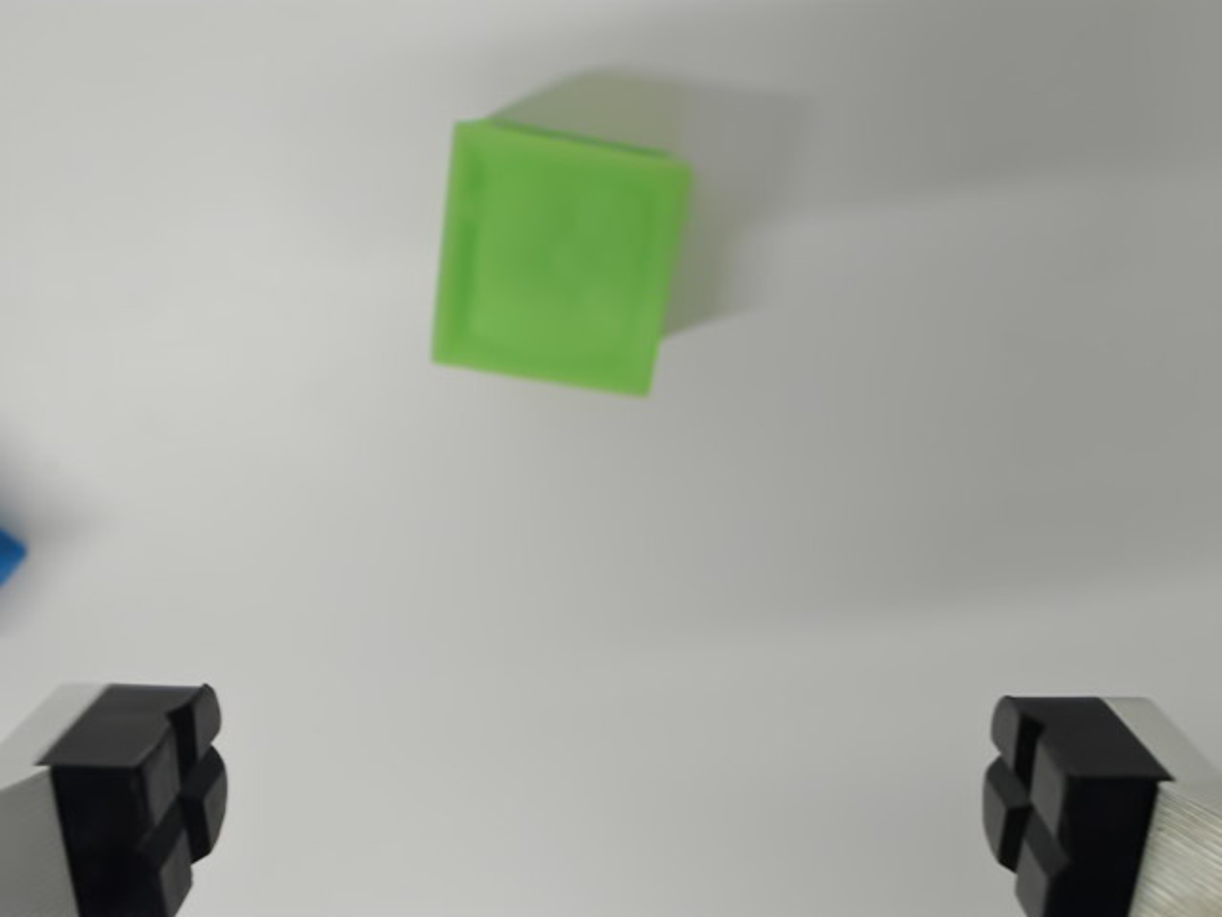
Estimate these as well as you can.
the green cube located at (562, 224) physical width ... 2 in
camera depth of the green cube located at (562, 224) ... 9 in
